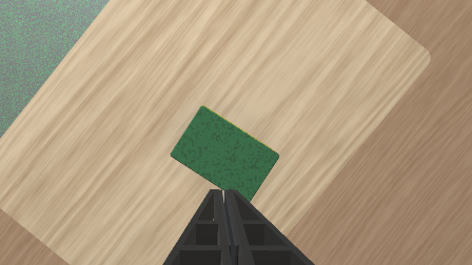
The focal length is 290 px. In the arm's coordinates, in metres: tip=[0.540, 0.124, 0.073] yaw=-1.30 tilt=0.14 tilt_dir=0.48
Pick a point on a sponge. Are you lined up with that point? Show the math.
Sponge: at (224, 154)
Going straight down, the gripper lands at: (214, 142)
Error right in the image ≈ 0.010 m
Error up in the image ≈ -0.012 m
Image right, in the arm's axes = (cos(yaw), sin(yaw)) = (cos(-1.30), sin(-1.30)) = (0.267, -0.964)
Image up, in the arm's axes = (-sin(yaw), cos(yaw)) = (0.964, 0.267)
Move = error right × image right + error up × image up = 0.010 × (0.267, -0.964) + (-0.012) × (0.964, 0.267) = (-0.009, -0.013) m
Goal = tip + move = (0.540, 0.124) + (-0.009, -0.013) = (0.531, 0.111) m
Length of the move = √((-0.009)² + (-0.013)²) = 0.016 m
Lined up (within 0.02 m)? 0.016 < 0.02, so yes
